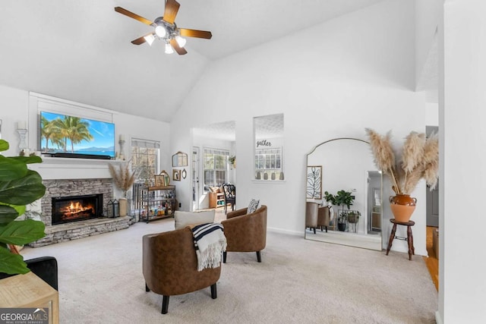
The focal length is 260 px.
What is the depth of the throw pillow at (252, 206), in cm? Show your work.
Endpoints: (254, 198), (248, 214)
True size ≈ 24.9 cm
Size in the image = √((254 - 248)² + (214 - 198)²) = 17 px
Depth = focal length × true size / size in the image = 260 × 24.9 / 17 = 380.8 cm
